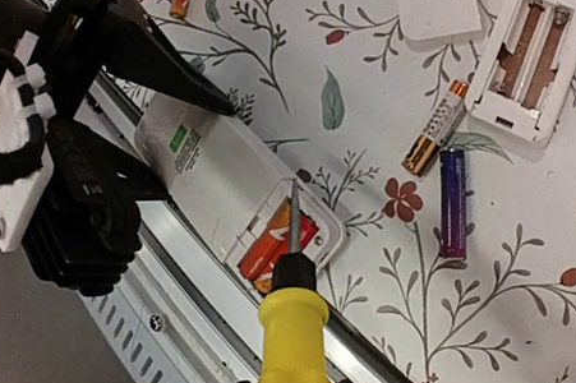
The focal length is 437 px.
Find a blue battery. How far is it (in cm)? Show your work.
Position in the image: (453, 205)
Edge pixels: (453, 151), (453, 260)
Size in the image = 260 - 151 = 109 px
Real size: about 4.3 cm
Depth = focal length * real size / size in the image = 437 * 4.3 / 109 = 17.2 cm
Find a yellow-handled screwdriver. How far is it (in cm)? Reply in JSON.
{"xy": [295, 363], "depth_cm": 9.0}
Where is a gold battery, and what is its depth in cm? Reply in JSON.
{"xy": [437, 127], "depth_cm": 16.8}
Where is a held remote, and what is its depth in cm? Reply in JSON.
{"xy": [214, 168], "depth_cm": 20.9}
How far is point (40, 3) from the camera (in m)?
0.388
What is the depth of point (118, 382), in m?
0.257
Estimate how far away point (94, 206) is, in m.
0.109
